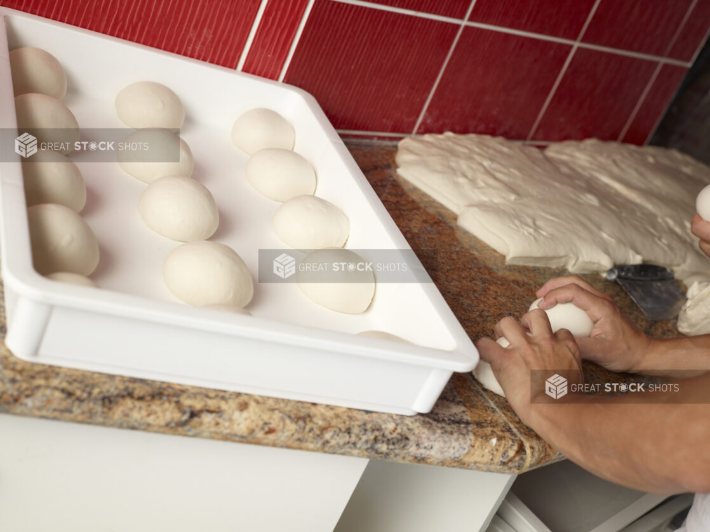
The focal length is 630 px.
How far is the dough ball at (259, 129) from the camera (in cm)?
126.8
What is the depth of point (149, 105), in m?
1.154
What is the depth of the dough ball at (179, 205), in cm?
97.0
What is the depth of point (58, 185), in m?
0.876
